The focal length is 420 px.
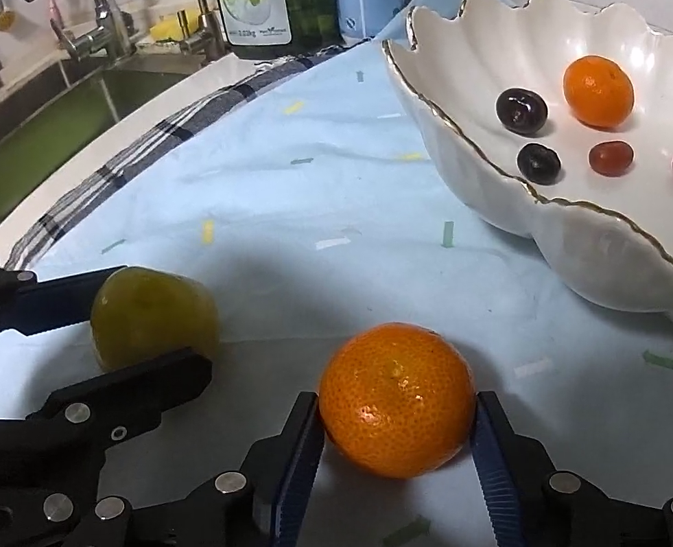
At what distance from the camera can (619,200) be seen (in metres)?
0.17

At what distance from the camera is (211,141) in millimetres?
254

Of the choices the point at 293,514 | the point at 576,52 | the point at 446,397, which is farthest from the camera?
the point at 576,52

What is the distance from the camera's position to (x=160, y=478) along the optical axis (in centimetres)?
12.7

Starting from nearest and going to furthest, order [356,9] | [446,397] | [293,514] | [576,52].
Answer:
[293,514] < [446,397] < [576,52] < [356,9]

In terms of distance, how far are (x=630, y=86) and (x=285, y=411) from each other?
0.25 meters

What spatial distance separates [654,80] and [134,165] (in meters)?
0.37

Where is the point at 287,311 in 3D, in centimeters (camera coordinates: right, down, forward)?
(-1.9, 1.5, 16.4)

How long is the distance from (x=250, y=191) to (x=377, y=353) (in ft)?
0.44

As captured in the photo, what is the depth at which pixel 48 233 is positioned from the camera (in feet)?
0.76

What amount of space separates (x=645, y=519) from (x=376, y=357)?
3.04 inches

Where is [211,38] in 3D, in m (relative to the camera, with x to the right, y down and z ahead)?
(-0.149, -0.263, 0.410)

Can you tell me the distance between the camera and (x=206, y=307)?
139mm

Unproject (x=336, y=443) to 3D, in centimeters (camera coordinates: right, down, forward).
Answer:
(-0.1, 4.7, 11.1)

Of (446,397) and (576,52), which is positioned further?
(576,52)

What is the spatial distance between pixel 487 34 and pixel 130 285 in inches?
9.52

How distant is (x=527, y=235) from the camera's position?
0.416 ft

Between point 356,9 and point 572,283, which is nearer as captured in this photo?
point 572,283

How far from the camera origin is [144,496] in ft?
0.40

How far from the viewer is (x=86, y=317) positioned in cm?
14.4

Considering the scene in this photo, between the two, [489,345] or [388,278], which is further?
[388,278]

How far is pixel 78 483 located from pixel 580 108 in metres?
0.28

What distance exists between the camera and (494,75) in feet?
0.75
